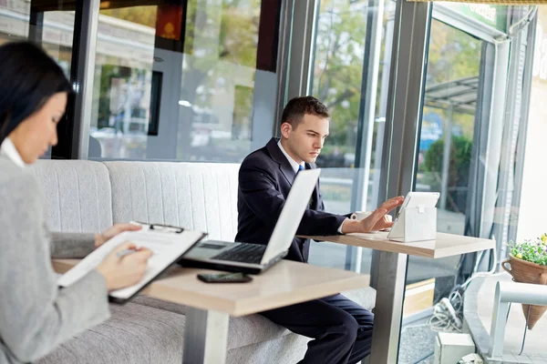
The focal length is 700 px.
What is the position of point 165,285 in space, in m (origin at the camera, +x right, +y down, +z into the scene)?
(-0.23, 0.22, 1.51)

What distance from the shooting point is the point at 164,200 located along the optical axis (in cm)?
324

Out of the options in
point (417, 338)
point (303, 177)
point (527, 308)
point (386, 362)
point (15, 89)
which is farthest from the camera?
point (417, 338)

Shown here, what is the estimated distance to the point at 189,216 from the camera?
3.38m

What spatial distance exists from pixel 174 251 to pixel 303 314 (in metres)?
1.10

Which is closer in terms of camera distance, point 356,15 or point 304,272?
point 304,272

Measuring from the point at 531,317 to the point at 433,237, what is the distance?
3.43ft

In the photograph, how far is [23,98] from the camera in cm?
134

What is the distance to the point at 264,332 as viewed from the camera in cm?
275

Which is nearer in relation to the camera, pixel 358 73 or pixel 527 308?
pixel 527 308

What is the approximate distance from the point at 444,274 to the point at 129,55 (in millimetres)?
2193

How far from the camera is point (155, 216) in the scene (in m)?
3.19

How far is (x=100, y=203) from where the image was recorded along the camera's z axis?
293 cm

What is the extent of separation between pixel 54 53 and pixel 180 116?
32.7 inches

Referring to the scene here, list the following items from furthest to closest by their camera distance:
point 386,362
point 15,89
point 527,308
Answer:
point 527,308 > point 386,362 > point 15,89

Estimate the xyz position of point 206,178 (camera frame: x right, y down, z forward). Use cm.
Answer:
(-34, -2, 353)

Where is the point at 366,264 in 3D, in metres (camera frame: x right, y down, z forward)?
(0.57, 0.51, 4.32)

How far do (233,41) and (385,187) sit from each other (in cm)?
126

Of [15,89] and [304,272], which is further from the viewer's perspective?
[304,272]

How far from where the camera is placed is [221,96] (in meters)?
4.18

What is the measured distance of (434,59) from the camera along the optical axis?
4023 mm

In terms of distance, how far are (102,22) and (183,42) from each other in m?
0.59

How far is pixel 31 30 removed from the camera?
3145mm
